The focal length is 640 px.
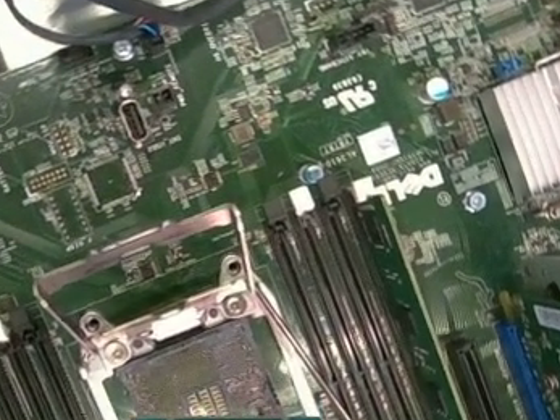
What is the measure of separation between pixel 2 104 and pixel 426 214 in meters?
0.162

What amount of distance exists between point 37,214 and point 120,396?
0.074 m

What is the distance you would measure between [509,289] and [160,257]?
133mm

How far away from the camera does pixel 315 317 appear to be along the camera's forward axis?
0.239m

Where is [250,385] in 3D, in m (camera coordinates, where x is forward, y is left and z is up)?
(0.235, 0.011, -0.065)

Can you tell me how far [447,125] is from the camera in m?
0.251

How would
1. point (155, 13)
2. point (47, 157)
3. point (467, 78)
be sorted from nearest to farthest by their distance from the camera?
1. point (155, 13)
2. point (47, 157)
3. point (467, 78)

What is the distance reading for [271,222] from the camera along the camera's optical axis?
0.733 feet

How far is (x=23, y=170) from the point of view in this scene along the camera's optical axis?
0.224m

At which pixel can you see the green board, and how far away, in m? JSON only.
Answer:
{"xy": [158, 147], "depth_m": 0.232}

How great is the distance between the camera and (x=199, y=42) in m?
0.235

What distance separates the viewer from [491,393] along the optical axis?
0.802 ft

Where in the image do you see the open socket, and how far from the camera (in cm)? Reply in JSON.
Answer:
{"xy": [194, 370], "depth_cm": 23.1}

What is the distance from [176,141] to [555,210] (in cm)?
14.4

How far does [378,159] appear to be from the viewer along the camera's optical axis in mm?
246

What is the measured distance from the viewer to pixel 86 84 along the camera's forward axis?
228 millimetres

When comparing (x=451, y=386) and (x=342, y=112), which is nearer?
(x=451, y=386)

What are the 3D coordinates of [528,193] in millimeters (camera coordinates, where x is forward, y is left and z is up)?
(245, -88, 6)

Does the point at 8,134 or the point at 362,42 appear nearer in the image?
the point at 8,134
